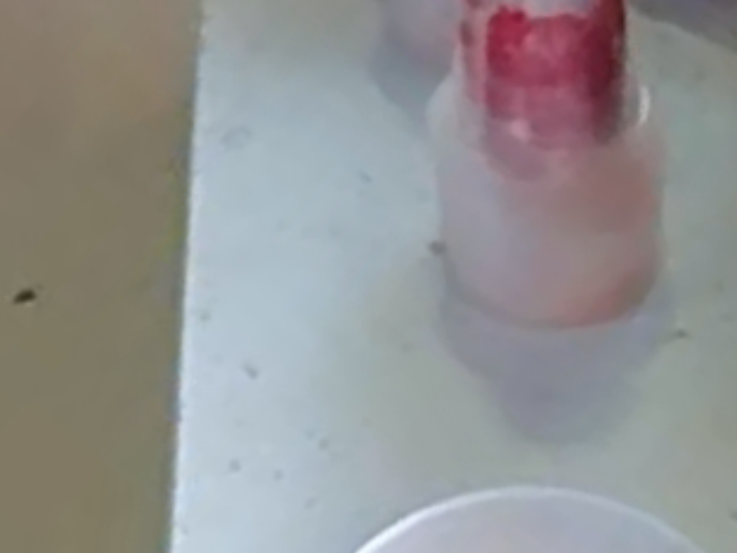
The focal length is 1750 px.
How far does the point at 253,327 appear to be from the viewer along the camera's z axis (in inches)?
29.25

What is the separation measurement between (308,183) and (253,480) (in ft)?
0.54

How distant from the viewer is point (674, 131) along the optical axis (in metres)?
0.80

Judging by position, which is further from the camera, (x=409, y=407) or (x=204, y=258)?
(x=204, y=258)

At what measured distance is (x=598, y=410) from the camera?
687mm

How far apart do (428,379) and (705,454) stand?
0.12 metres

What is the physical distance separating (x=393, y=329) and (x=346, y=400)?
4.1 centimetres

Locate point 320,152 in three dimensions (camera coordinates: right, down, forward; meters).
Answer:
(-0.022, -0.057, 0.814)

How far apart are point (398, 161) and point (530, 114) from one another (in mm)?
155

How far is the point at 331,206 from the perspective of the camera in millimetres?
787

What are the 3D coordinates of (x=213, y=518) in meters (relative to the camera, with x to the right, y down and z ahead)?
(-0.058, 0.092, 0.684)

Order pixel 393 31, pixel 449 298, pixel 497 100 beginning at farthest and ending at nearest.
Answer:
pixel 393 31 > pixel 449 298 > pixel 497 100

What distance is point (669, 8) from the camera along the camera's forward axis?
0.88 metres

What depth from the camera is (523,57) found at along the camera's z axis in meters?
0.65

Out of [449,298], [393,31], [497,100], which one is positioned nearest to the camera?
[497,100]

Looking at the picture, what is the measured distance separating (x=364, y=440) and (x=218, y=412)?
0.06 m

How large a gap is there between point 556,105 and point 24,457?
1321 mm

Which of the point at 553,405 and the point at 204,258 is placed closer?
the point at 553,405

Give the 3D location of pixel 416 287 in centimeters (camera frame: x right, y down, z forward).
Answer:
(2.1, 0.5, 74.9)

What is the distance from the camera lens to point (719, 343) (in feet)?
2.30

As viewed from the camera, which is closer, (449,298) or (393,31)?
(449,298)

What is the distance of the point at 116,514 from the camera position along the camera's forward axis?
6.059 ft

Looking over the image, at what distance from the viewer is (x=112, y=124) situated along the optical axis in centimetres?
211.3
